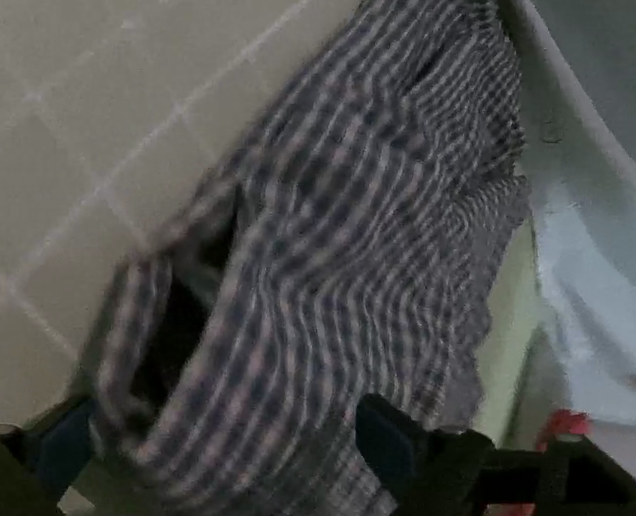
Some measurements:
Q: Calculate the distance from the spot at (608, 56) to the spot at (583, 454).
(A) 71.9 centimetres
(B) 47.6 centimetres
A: (B)
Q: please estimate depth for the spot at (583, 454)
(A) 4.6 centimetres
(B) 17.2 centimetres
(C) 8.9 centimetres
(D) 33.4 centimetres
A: (C)
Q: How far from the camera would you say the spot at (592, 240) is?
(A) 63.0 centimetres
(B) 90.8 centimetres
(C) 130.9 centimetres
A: (A)
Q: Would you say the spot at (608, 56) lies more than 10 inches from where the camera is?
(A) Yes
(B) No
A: (A)
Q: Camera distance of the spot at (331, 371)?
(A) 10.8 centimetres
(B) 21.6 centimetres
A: (B)
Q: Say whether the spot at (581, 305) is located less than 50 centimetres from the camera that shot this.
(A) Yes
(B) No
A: (B)
